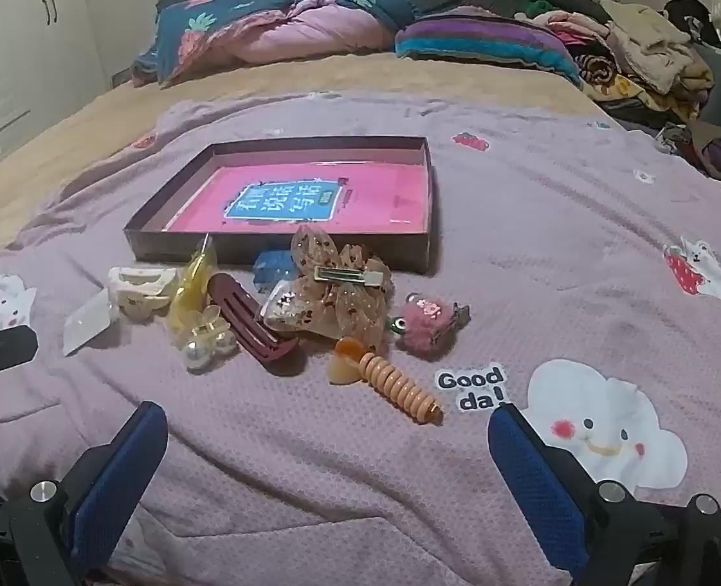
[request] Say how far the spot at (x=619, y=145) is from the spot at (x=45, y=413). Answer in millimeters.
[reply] Straight line: 861 mm.
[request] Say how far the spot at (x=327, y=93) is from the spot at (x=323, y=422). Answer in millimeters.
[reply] Straight line: 704 mm.
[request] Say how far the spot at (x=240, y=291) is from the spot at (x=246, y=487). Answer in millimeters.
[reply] Straight line: 157 mm.
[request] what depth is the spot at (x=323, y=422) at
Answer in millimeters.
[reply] Roughly 234 mm.
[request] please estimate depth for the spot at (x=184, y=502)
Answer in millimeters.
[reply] About 209 mm from the camera.
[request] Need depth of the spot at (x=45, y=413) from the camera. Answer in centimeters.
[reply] Approximately 23.3 cm.
